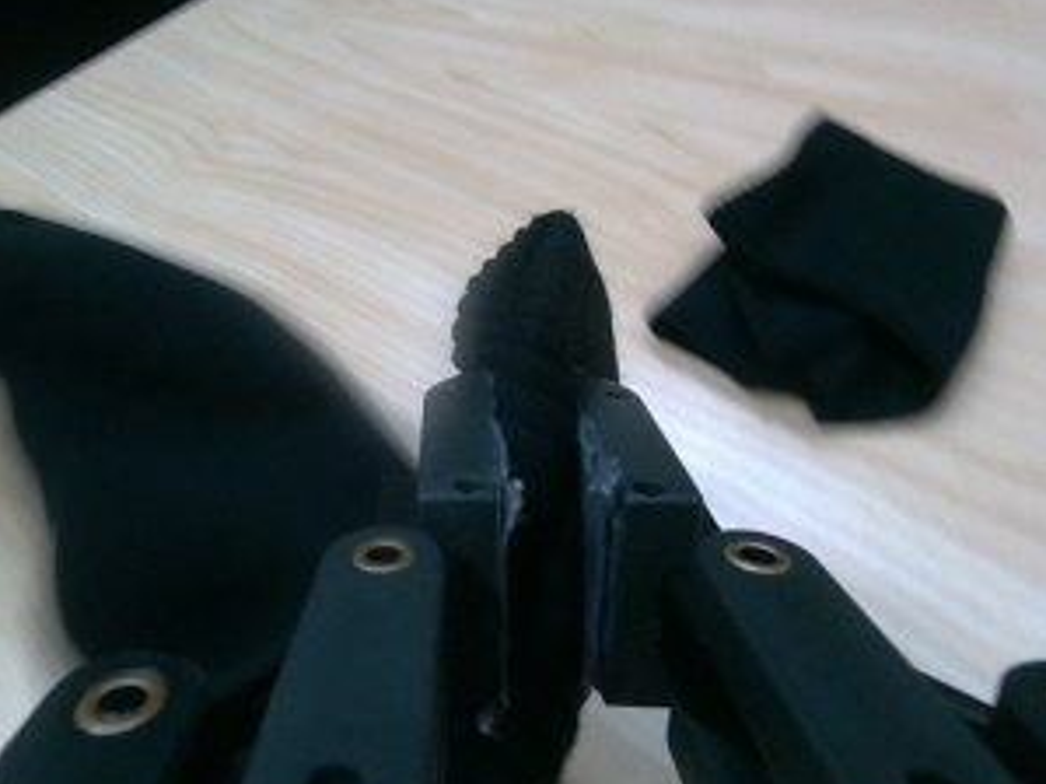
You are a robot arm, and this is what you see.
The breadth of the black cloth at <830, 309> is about 8.0cm.
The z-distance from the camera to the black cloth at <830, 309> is 21.7cm.
